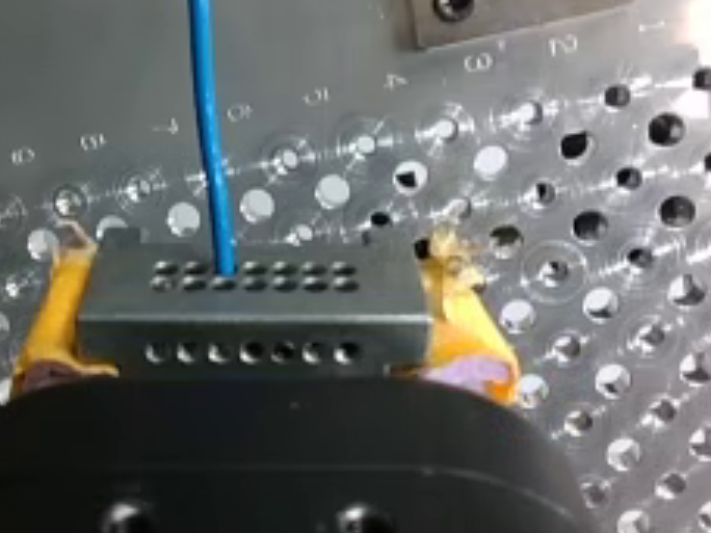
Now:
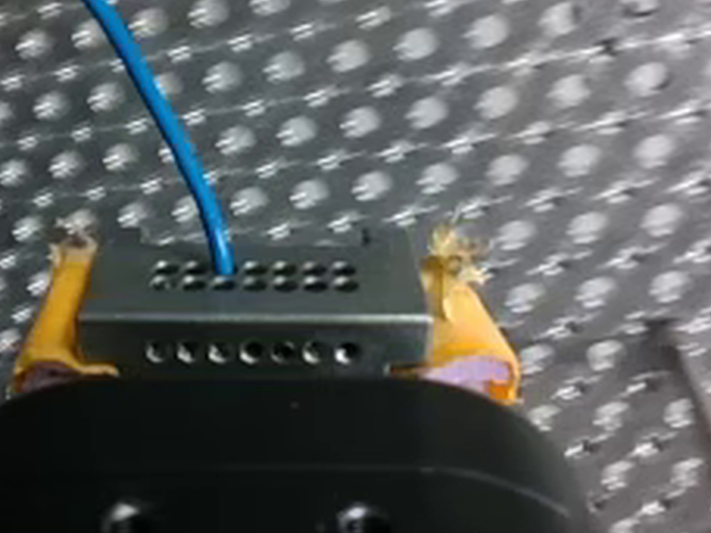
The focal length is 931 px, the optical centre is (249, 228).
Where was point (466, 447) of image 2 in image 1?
on the gripper
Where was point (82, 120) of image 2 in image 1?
out of view
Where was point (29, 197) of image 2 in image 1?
out of view
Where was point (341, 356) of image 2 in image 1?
moved
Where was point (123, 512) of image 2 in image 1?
on the gripper
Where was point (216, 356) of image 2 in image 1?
moved
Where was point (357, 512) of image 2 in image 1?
on the gripper
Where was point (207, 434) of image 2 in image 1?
on the gripper
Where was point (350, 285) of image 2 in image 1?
on the gripper
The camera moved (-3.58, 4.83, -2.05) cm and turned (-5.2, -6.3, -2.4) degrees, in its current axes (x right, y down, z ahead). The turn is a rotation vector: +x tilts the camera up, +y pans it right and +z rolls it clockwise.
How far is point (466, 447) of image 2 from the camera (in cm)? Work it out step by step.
Match in image 1: it moves with the camera, so can't triangulate
Estimated depth ≈ 8.0 cm
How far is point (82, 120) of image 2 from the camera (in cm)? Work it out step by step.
Match in image 1: out of view, so can't triangulate
Estimated depth ≈ 30.8 cm
